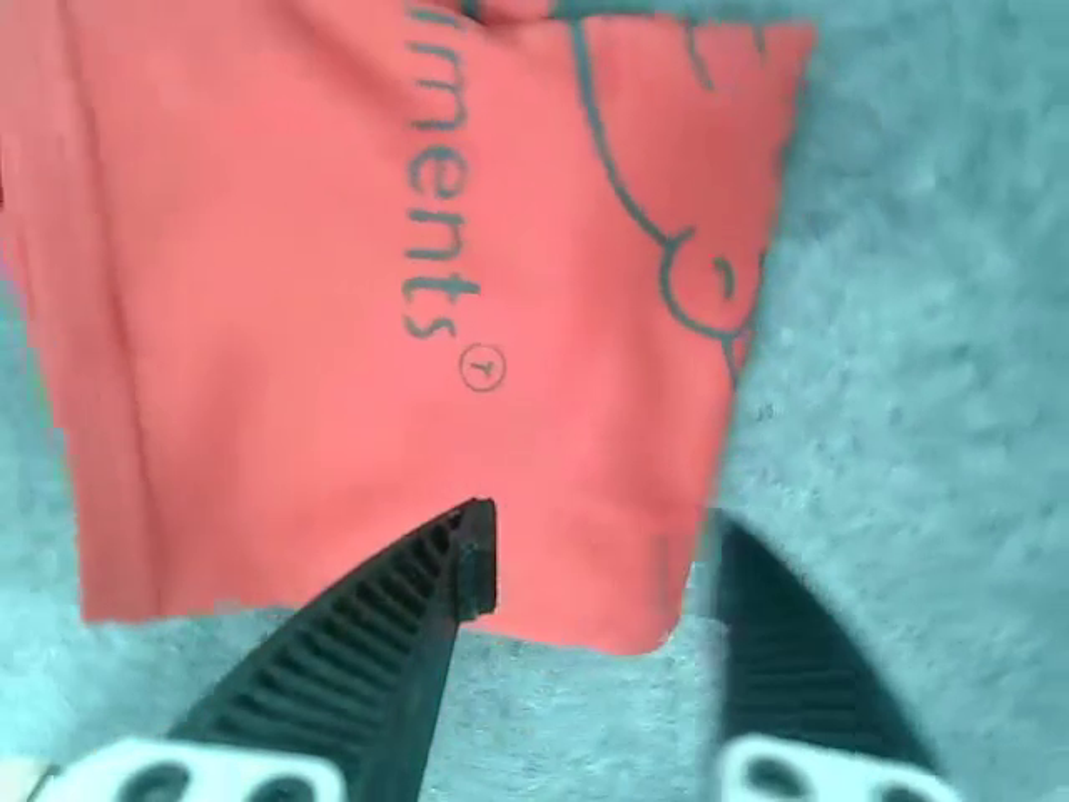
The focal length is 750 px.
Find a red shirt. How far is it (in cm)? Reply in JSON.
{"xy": [366, 303], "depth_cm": 18.6}
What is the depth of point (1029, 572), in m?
0.216
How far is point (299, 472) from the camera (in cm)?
20.8
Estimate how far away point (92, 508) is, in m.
0.215
